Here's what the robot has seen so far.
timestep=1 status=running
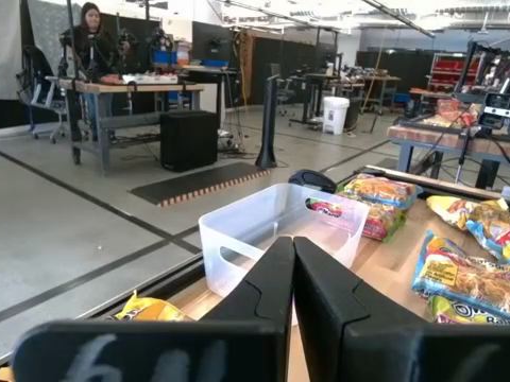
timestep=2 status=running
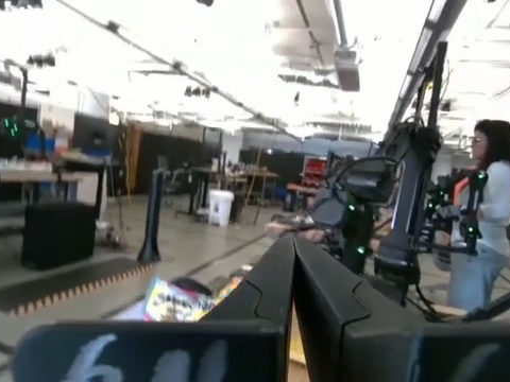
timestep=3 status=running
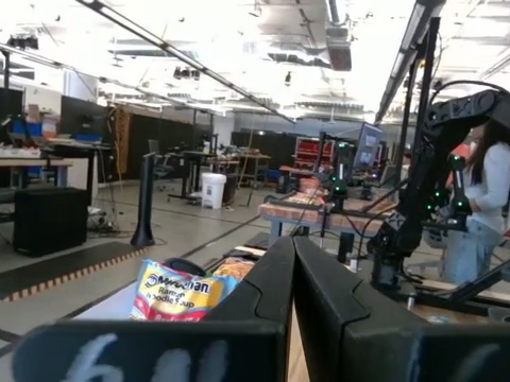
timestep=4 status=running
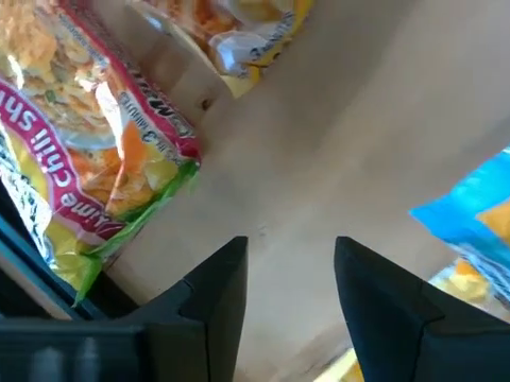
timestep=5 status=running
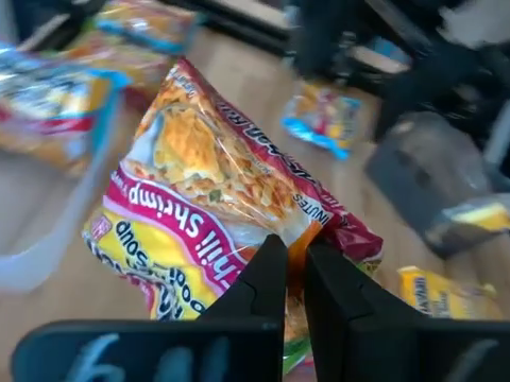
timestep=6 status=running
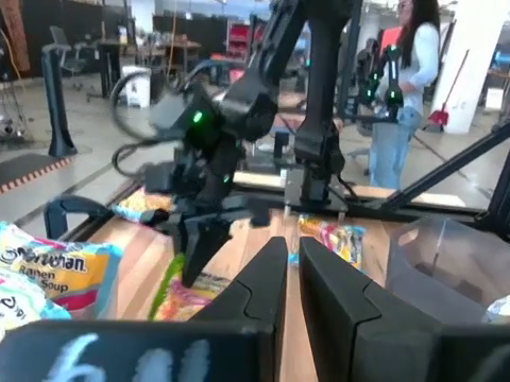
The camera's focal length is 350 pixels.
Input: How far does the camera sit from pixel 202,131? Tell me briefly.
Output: 0.42 m.
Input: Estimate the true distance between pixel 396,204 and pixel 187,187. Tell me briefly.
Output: roughly 0.45 m
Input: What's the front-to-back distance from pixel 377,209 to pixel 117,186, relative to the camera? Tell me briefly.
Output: by 2.23 m
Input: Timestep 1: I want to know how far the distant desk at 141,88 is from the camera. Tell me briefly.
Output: It's roughly 3.21 m from the lens.
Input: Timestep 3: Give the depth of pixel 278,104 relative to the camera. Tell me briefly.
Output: Maybe 5.60 m.
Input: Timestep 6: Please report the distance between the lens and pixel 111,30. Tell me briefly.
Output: Pixel 111,30 sits about 5.14 m away.
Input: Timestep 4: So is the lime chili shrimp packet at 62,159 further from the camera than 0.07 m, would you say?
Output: Yes.
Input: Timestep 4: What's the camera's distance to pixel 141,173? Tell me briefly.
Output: Close to 0.14 m.
